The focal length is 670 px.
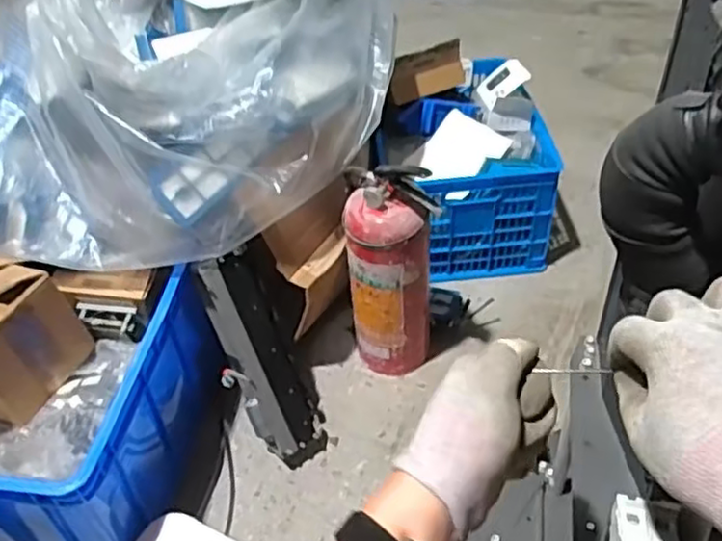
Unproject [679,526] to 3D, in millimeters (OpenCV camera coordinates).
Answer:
(198, 159, 430)

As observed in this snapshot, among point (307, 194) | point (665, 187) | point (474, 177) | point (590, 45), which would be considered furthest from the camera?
point (590, 45)

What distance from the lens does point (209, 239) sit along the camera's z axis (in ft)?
3.297

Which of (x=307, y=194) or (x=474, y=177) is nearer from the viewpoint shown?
(x=307, y=194)

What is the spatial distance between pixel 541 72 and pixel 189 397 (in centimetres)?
143.9

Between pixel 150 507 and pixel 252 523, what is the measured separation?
0.514 feet

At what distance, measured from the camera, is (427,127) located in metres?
1.371

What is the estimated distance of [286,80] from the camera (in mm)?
986

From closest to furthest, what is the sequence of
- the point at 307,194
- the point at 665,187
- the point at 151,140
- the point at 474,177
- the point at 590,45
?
the point at 665,187 → the point at 151,140 → the point at 307,194 → the point at 474,177 → the point at 590,45

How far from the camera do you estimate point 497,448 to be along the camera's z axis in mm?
391

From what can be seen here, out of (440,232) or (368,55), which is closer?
(368,55)

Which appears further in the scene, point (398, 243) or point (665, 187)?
point (398, 243)

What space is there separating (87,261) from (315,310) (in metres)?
0.392

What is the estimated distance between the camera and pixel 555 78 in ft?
6.414

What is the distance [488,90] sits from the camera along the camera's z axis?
140.0 cm

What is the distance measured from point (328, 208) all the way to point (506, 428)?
755mm

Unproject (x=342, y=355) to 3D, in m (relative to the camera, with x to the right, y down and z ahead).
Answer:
(-0.038, 0.165, 1.330)

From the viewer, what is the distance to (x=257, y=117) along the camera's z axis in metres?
0.970

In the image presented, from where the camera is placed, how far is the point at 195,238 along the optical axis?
99.5cm

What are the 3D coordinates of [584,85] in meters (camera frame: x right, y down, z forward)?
(0.650, -0.544, 1.922)

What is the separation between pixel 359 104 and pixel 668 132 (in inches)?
30.68

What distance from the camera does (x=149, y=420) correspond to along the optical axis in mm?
995

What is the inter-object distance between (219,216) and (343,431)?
0.434 m
